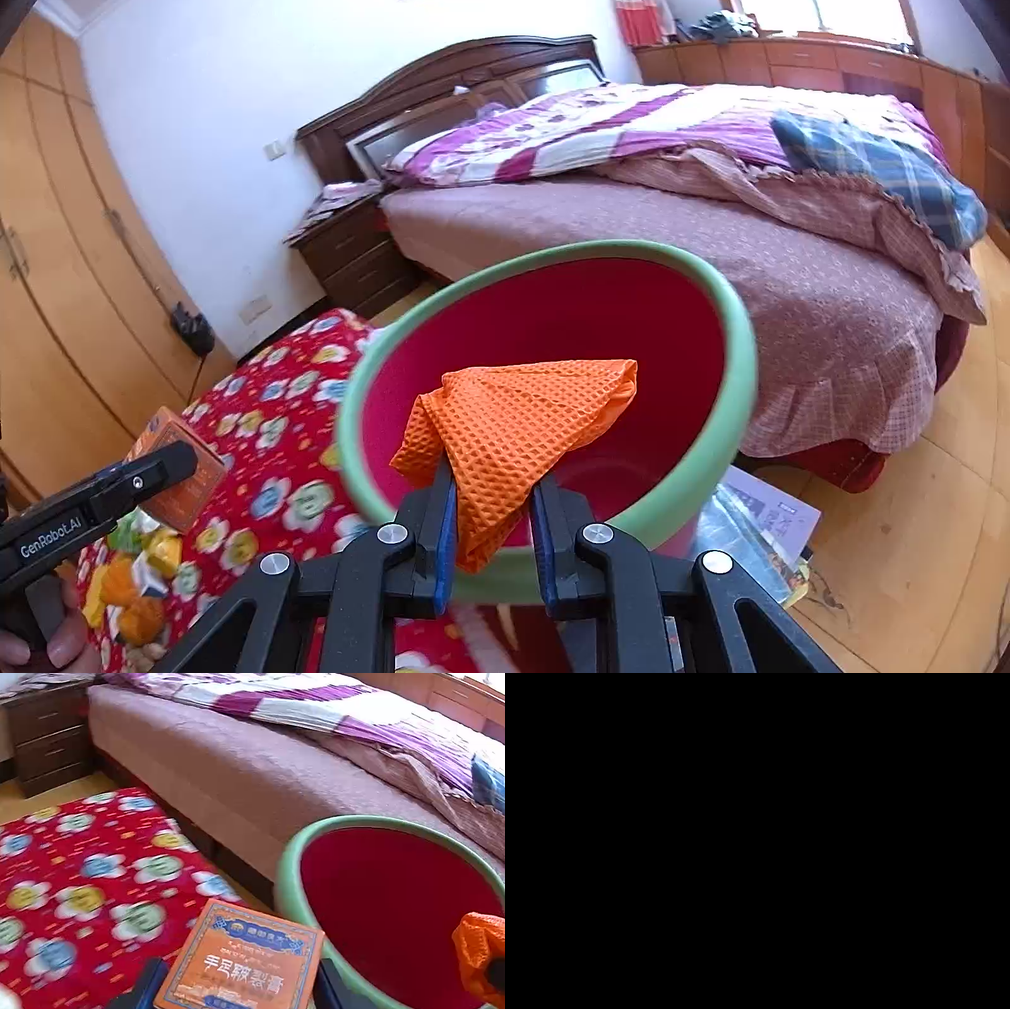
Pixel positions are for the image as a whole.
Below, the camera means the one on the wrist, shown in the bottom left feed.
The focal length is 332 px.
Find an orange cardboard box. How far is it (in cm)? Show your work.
Position in the image: (242, 972)
Endpoints: (171, 967), (306, 1008)
Size in pixels = sqrt((306 - 171)^2 + (1008 - 967)^2) = 141 px
Real size: about 4.3 cm
Depth = focal length * real size / size in pixels = 332 * 4.3 / 141 = 10.1 cm
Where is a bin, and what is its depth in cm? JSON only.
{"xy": [291, 869], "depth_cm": 25.5}
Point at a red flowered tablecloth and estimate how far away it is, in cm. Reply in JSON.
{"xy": [43, 901], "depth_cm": 23.9}
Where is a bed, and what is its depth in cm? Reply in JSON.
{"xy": [302, 750], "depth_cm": 83.6}
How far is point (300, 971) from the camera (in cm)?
10.2
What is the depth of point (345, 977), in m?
0.195
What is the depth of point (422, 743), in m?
0.913
